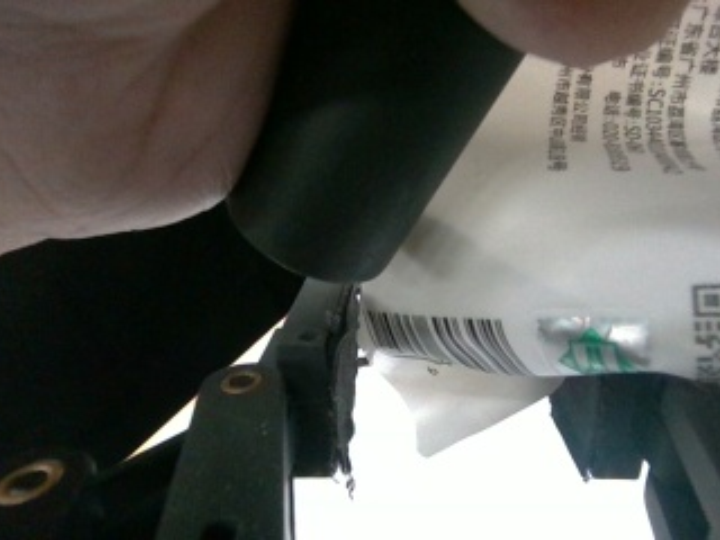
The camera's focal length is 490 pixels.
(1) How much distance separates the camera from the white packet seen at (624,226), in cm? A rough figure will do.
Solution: 7 cm
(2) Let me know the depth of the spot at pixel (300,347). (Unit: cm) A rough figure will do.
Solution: 8 cm
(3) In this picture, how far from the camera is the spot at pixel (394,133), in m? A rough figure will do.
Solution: 0.07 m
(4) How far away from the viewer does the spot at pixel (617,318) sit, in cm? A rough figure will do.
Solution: 7 cm
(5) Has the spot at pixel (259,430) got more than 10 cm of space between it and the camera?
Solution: no
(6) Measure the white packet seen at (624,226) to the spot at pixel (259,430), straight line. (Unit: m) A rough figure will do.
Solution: 0.06 m
